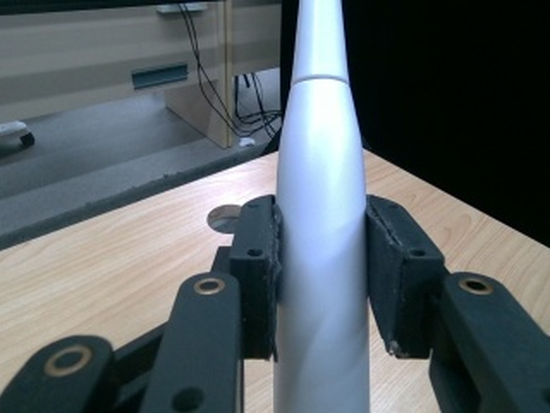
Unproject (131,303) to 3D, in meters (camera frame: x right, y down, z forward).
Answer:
(-0.119, 0.081, 0.311)

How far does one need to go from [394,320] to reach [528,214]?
0.792 meters

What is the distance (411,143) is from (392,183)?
1.488 ft

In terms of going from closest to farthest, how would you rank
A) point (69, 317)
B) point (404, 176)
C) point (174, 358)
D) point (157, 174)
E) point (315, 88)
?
point (174, 358) → point (315, 88) → point (69, 317) → point (404, 176) → point (157, 174)

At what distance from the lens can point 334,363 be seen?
89mm

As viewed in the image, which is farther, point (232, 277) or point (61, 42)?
point (61, 42)

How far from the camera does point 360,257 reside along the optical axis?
94 mm

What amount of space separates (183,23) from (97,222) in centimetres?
112.3

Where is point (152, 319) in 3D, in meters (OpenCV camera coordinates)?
(-0.098, 0.090, 0.300)

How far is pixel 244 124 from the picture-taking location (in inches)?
70.12

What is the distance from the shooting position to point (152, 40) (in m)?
1.259

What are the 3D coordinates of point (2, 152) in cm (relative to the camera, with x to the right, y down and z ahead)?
(-110.9, -22.1, 152.5)

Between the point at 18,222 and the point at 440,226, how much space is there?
1.291 metres

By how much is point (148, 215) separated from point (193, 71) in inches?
44.96

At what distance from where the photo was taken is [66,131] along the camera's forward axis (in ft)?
5.519

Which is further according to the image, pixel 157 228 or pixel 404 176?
pixel 404 176

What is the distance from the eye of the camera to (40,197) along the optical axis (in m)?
1.318

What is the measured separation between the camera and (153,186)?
4.655ft

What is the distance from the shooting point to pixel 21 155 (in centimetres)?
151.3

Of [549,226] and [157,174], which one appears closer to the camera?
[549,226]

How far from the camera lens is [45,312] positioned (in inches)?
11.81

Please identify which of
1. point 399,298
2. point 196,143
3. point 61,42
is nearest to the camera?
point 399,298

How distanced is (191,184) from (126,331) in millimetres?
199
